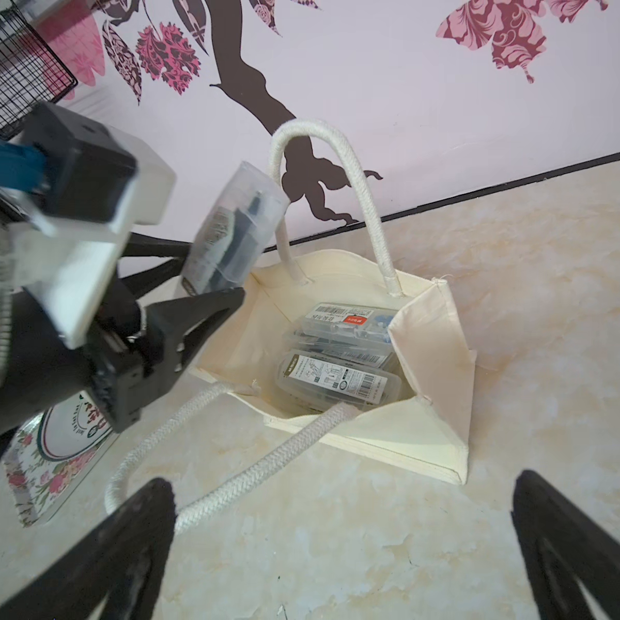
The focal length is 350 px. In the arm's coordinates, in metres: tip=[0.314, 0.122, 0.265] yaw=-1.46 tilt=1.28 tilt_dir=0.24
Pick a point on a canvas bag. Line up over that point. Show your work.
Canvas bag: at (337, 280)
Where the gripper would land: (475, 611)
Offset right in the picture ≈ -0.060 m
Offset up in the picture ≈ 0.234 m
Picture right, in the arm's axes = (cos(yaw), sin(yaw)) = (cos(-1.46), sin(-1.46)) = (0.111, -0.994)
Picture up, in the arm's axes = (-sin(yaw), cos(yaw)) = (0.994, 0.111)
Move = offset right * picture right + offset up * picture up = -0.060 * (0.111, -0.994) + 0.234 * (0.994, 0.111) = (0.226, 0.086) m
New position = tip + move = (0.314, 0.122) + (0.226, 0.086) = (0.540, 0.208) m
Length of the move = sqrt(0.226^2 + 0.086^2) = 0.242 m
Already lined up (within 0.02 m)? 0.242 >= 0.02, so no
